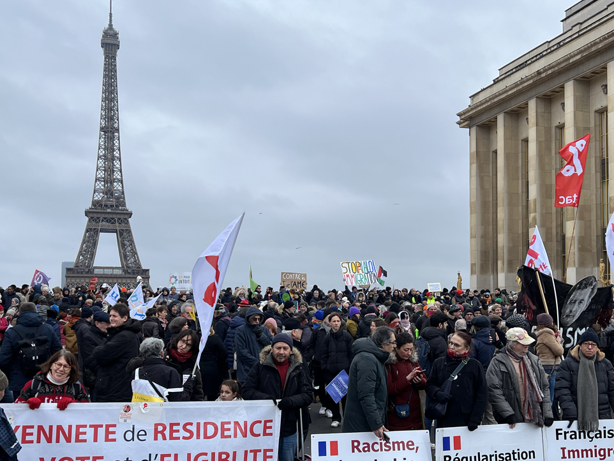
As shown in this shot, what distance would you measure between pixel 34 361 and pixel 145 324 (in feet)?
8.26

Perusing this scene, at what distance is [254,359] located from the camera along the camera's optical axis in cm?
974

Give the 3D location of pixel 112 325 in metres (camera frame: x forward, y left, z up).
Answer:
(7.65, 2.14, -1.05)

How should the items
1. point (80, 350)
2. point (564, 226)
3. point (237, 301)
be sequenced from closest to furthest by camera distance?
point (80, 350) < point (237, 301) < point (564, 226)

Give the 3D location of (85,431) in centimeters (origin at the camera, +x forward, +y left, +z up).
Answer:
(561, 179, -163)

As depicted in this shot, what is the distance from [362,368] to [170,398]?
2068mm

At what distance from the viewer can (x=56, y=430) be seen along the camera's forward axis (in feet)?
18.2

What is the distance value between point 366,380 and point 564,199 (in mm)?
7413

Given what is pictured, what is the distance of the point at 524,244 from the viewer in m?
50.7

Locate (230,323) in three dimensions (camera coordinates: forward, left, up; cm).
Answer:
(1042, 114, -140)

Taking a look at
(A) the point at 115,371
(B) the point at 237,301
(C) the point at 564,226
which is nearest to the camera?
(A) the point at 115,371

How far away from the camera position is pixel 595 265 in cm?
4277

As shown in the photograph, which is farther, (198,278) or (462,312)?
(462,312)

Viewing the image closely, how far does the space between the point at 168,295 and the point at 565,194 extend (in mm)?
14836

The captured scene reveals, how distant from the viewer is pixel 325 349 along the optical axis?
10699 mm

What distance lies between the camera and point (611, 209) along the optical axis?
41066 millimetres

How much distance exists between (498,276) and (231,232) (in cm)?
4874

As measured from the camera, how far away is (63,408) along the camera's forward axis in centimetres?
554

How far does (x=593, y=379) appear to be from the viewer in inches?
261

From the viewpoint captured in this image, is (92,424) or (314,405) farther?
(314,405)

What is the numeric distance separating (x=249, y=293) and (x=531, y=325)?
1019 centimetres

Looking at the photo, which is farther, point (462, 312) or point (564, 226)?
point (564, 226)

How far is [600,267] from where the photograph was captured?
40.5 meters
